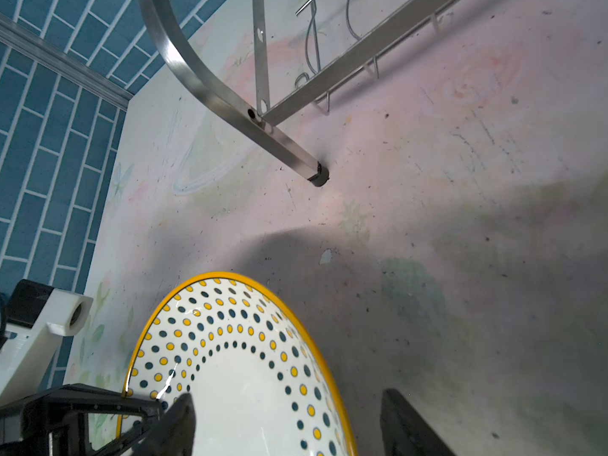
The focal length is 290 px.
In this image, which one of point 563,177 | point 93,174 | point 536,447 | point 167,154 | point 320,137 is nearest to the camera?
point 536,447

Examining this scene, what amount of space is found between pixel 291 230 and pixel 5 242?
23.48 inches

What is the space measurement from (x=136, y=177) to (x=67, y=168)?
0.209 m

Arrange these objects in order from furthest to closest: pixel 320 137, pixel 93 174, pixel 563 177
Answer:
pixel 93 174 → pixel 320 137 → pixel 563 177

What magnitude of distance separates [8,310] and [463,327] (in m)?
0.307

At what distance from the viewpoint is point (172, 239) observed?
1.220 feet

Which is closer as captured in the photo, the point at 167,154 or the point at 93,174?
the point at 167,154

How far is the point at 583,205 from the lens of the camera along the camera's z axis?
142 mm

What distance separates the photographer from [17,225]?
1.649 feet

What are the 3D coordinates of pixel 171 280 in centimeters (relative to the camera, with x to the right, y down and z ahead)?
(-16.6, 6.2, 34.4)

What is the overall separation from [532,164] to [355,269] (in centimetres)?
10.9

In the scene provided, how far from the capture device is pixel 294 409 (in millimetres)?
177

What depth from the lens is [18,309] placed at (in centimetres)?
19.7

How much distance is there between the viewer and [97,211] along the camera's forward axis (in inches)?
24.06

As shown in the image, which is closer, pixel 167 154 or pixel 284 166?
pixel 284 166

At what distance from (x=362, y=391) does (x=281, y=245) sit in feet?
0.398

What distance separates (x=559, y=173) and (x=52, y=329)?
1.091ft

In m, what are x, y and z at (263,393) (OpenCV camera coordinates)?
(-0.029, 0.107, 0.192)

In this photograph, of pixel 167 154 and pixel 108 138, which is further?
pixel 108 138

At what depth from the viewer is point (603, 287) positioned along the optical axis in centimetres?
13.1

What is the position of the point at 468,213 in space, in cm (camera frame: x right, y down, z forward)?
(9.2, -0.7, 17.0)

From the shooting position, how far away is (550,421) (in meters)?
0.128

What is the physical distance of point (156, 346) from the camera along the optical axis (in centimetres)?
21.7
